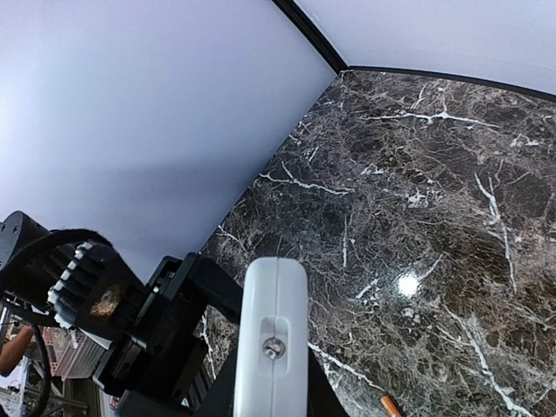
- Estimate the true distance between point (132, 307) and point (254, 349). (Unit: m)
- Estimated: 0.123 m.
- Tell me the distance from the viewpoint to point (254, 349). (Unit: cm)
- It's roughly 6.5 cm from the lens.
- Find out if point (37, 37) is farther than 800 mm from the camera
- No
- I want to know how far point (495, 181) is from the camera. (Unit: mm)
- The camera is 310 mm from point (495, 181).
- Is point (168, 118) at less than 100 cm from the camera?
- Yes
